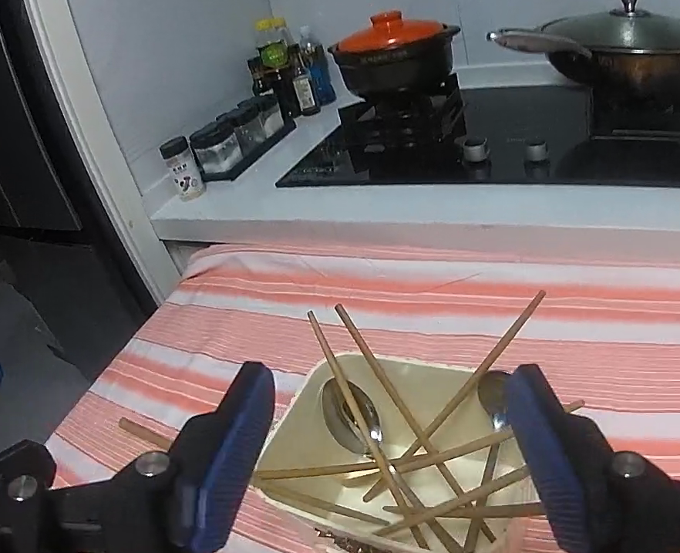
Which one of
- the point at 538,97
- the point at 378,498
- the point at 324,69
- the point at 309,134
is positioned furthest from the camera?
the point at 324,69

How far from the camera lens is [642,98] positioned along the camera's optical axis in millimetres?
544

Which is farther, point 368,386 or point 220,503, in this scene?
point 368,386

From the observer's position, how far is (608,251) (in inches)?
18.97

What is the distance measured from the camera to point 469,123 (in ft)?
2.608

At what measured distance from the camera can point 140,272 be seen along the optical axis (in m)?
0.871

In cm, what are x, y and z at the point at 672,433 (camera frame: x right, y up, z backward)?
(27.8, -14.1, -31.6)

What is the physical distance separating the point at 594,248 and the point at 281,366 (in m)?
0.382

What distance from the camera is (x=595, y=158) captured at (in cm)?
59.0

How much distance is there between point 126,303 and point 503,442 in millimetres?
917

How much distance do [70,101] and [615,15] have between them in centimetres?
89.9

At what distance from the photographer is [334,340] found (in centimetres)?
53.9

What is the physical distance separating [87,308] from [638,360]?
4.104 feet

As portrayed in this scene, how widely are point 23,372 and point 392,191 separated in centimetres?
229.6

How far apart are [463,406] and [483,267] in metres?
0.267

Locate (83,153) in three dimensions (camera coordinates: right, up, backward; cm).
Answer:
(-45.3, 20.4, -72.3)

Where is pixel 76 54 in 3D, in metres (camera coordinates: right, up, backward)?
(-0.460, 0.363, -0.653)

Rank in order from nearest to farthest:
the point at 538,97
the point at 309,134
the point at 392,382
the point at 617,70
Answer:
the point at 392,382 → the point at 617,70 → the point at 538,97 → the point at 309,134

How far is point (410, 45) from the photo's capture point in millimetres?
697

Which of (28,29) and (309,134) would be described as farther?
(309,134)

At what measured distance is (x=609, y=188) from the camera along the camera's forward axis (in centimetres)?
52.8

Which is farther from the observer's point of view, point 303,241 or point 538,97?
point 538,97

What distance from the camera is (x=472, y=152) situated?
0.649m
